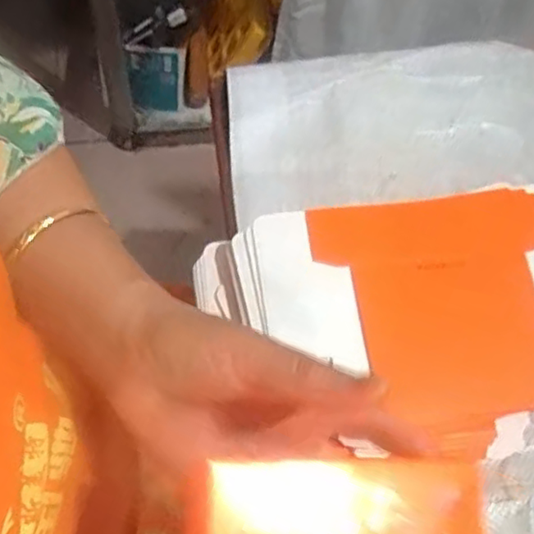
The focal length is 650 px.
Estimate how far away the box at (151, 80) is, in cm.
120.2
